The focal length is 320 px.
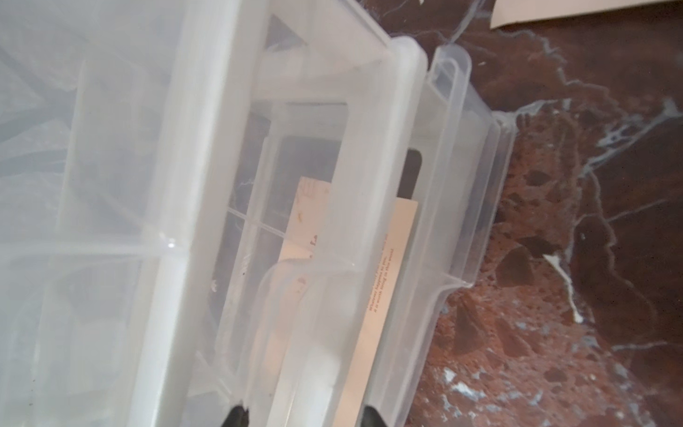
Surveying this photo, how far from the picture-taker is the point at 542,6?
0.163 m

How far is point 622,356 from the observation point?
0.420 feet

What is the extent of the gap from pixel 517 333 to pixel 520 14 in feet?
0.452

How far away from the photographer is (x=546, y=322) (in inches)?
5.63

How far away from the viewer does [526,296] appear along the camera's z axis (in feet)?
0.488

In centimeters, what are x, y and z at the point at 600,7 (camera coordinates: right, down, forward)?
(10.3, -7.7, 14.9)

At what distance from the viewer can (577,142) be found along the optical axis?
148 millimetres

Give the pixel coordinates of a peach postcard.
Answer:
(376, 306)

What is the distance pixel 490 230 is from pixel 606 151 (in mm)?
49

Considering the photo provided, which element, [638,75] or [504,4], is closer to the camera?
[638,75]

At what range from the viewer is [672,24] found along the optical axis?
13.8 centimetres

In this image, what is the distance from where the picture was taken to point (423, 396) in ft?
0.549

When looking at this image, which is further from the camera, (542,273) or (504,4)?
(504,4)

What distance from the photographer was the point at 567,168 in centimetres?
14.8

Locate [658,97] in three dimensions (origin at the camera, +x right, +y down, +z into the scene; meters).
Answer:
(0.114, -0.039, 0.136)

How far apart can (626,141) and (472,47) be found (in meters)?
0.081

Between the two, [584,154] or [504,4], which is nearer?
[584,154]

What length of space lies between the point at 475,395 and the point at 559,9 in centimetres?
16.6
